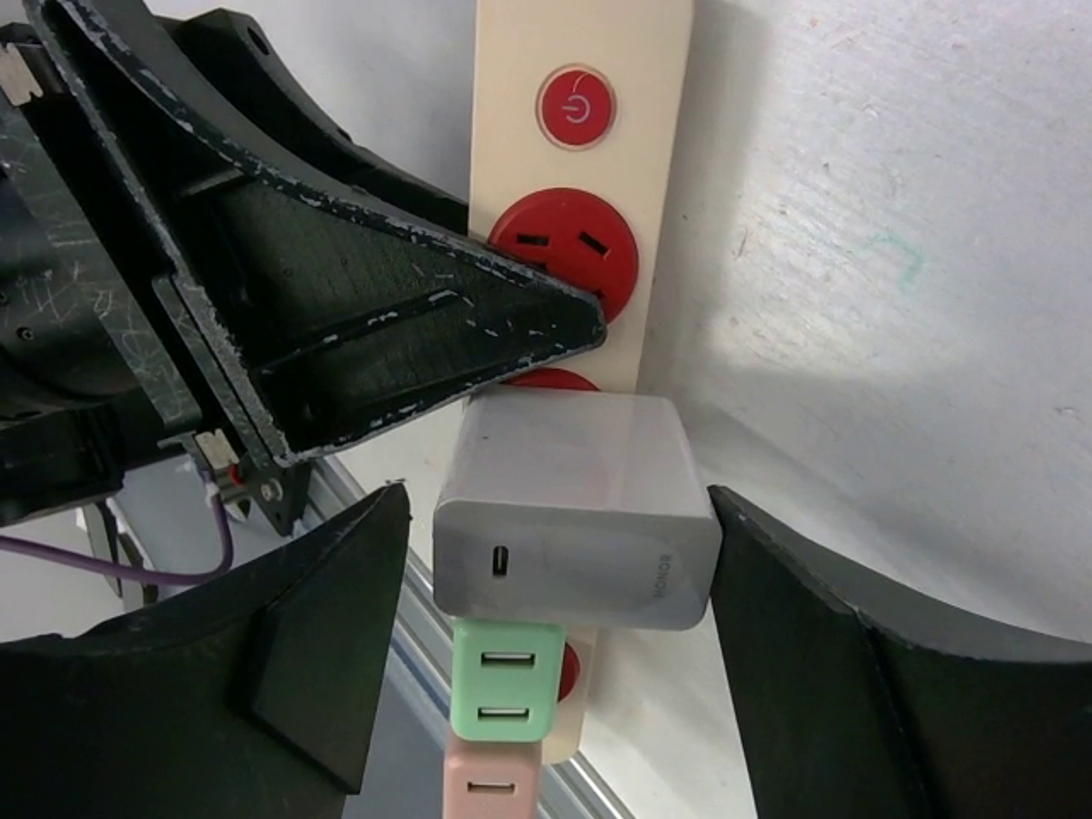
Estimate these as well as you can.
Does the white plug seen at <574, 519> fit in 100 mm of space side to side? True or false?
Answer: True
